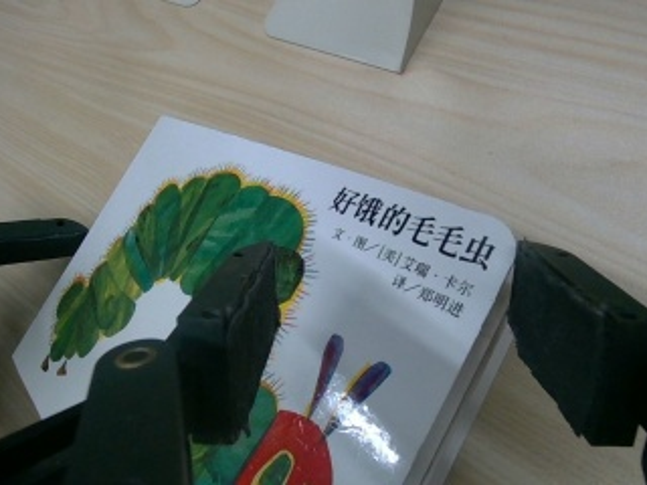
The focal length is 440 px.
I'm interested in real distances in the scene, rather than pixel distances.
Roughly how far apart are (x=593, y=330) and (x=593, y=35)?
6.00 inches

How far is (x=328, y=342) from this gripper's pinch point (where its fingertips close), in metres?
0.031

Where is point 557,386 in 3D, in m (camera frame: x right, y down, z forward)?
(0.044, 0.027, 0.079)

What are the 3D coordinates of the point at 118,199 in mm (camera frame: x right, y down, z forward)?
(-96, -21, 215)

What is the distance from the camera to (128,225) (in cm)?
20.5

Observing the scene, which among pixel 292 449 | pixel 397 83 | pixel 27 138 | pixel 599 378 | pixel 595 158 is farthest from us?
pixel 27 138

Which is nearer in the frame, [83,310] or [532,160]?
[532,160]

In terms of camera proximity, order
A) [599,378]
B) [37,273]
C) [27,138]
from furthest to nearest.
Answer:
[27,138] > [37,273] > [599,378]

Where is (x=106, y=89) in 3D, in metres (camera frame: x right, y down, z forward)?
(-0.123, -0.087, 0.259)

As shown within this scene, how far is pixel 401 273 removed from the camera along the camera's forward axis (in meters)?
0.124

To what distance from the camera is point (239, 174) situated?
0.611ft

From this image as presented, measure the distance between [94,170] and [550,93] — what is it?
227 mm

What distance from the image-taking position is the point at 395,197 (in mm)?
149

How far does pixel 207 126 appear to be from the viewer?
0.224 meters

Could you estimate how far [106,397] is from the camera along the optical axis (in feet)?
0.195

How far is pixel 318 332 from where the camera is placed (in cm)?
13.0

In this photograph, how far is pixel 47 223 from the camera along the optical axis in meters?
0.218

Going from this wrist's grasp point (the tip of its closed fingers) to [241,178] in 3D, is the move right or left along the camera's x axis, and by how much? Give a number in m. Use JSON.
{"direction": "left", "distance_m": 0.050}

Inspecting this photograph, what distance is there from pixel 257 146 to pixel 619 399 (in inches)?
6.21

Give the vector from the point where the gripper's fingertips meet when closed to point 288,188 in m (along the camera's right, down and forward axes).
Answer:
(-0.030, -0.027, 0.061)

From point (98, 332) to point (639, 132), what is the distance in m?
0.227

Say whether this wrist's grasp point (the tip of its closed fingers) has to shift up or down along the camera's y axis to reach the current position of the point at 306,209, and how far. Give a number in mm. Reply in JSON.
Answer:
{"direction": "up", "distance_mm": 19}

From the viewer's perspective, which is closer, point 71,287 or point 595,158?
point 595,158

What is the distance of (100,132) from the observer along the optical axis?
25.1 centimetres

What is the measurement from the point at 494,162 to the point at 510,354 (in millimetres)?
73

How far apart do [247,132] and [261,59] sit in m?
0.041

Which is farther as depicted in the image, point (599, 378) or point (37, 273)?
point (37, 273)
